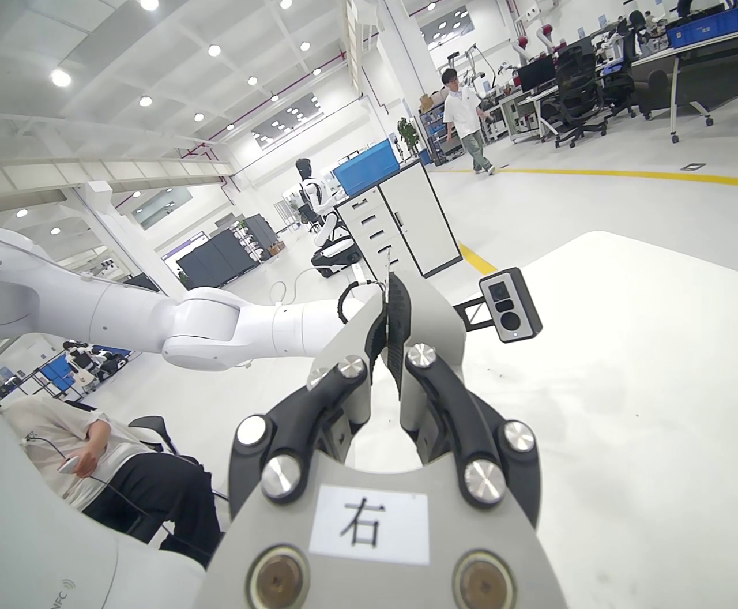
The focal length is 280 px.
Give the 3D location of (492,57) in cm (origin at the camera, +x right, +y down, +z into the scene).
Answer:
(266.0, -515.4, 587.4)

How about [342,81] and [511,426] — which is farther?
[342,81]

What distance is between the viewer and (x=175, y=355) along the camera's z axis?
15.31 inches

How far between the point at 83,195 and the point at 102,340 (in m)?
6.17

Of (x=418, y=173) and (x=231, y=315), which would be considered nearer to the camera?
(x=231, y=315)

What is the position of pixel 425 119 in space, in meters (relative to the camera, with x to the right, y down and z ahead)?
(1.131, -3.609, 5.792)

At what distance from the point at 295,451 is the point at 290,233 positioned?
7.59m

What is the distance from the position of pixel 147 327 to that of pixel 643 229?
2392mm

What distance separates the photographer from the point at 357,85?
652.0 cm

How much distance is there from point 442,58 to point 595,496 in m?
7.94

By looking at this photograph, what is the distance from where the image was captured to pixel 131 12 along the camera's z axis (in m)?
2.80

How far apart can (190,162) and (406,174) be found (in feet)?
22.31

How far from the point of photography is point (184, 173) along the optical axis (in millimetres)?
6253

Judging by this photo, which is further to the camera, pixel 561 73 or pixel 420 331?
pixel 561 73

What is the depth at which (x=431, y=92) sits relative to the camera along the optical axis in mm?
5594

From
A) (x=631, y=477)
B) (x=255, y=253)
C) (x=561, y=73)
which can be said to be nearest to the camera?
(x=631, y=477)

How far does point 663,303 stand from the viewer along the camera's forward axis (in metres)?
0.35

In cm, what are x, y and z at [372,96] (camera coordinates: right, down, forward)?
(-0.9, -466.9, 656.9)

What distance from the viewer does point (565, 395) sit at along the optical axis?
12.86 inches

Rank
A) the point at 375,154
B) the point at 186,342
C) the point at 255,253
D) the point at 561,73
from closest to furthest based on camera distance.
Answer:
1. the point at 186,342
2. the point at 375,154
3. the point at 561,73
4. the point at 255,253

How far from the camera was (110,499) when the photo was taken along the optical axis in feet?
2.38

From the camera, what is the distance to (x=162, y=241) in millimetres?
6329

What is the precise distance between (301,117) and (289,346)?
24.982 feet
